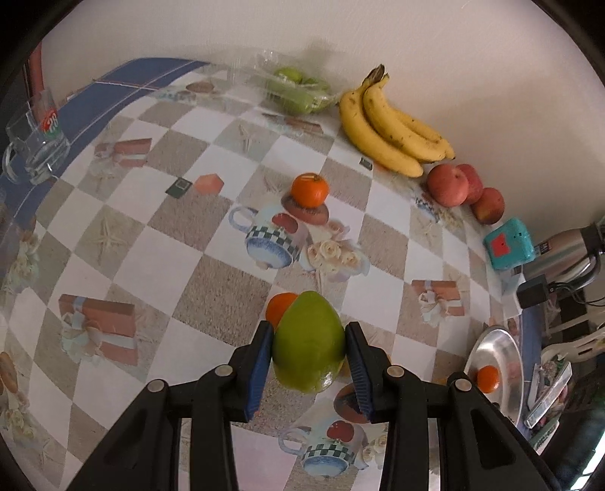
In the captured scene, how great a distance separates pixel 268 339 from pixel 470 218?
45.2cm

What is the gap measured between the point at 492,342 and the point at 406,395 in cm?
32.3

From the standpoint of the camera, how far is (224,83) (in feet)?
0.969

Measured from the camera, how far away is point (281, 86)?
0.257m

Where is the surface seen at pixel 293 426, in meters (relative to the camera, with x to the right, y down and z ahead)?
(-0.010, 0.131, 0.156)

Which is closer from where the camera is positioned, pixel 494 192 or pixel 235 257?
pixel 235 257

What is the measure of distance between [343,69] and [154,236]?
415mm

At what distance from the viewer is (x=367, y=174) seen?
0.961ft

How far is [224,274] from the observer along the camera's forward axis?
0.620 ft

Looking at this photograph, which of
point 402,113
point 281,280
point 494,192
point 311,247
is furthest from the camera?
point 494,192

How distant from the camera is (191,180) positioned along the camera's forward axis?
0.209 meters

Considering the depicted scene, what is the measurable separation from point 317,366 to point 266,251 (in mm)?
130

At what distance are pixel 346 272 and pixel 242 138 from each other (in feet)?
0.666

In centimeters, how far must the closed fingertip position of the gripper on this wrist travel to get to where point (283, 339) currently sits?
2.7

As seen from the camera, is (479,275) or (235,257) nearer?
(235,257)

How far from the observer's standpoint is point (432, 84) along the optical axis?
276mm

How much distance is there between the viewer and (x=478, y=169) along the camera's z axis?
371 mm

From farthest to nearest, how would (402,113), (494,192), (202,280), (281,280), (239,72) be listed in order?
(494,192) → (402,113) → (239,72) → (281,280) → (202,280)

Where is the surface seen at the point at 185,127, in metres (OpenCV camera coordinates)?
(-0.154, -0.175, 0.227)

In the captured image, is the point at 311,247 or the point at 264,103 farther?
the point at 264,103

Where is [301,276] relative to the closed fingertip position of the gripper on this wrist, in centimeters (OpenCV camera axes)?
(-0.4, -2.5, 8.1)

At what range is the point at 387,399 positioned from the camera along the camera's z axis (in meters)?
0.065

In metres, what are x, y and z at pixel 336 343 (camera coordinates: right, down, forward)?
(0.015, 0.037, 0.106)

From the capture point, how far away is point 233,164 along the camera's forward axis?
0.761 feet

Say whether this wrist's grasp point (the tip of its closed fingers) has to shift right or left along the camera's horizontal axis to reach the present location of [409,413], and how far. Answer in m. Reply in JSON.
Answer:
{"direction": "right", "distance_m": 0.030}

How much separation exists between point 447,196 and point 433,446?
34.3 cm

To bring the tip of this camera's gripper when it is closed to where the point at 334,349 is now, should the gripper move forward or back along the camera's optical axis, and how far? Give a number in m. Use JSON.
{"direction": "back", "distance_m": 0.026}
